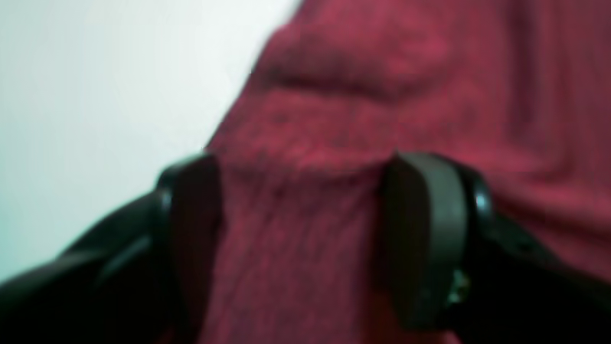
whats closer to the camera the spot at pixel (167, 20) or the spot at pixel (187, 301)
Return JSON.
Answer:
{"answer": "spot at pixel (187, 301)"}
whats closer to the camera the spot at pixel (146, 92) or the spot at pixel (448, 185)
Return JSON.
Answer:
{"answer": "spot at pixel (448, 185)"}
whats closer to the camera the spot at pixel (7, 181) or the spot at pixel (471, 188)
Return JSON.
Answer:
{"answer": "spot at pixel (471, 188)"}
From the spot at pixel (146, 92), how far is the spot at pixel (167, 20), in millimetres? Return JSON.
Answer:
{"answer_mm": 23}
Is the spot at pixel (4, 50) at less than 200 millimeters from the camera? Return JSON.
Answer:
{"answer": true}
